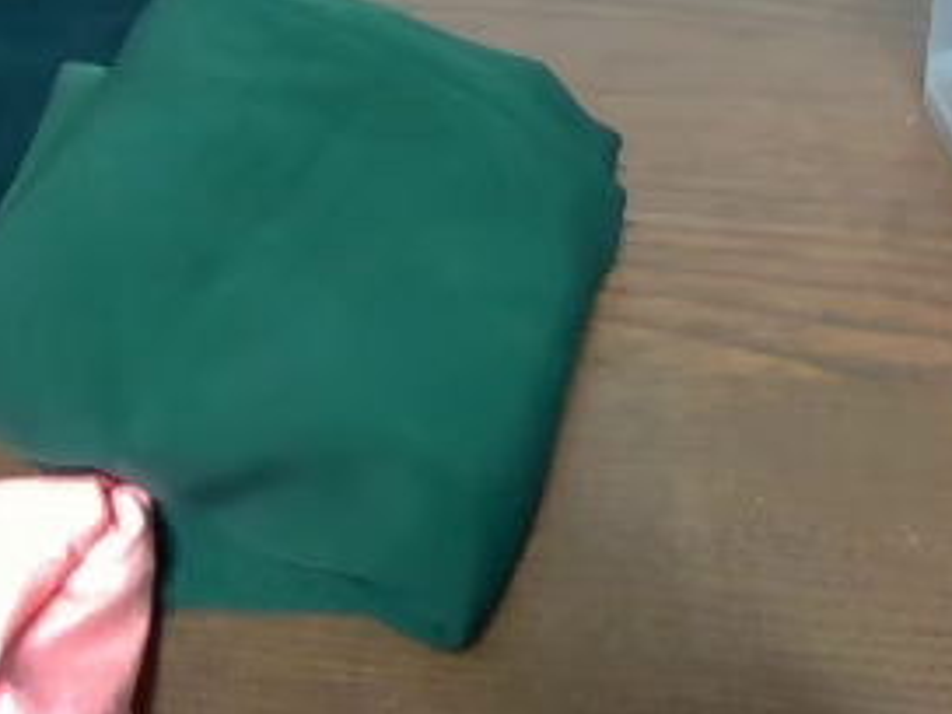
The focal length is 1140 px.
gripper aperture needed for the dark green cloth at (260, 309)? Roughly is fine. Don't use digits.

Twelve centimetres.

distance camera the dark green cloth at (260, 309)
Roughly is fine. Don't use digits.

Twenty-four centimetres.

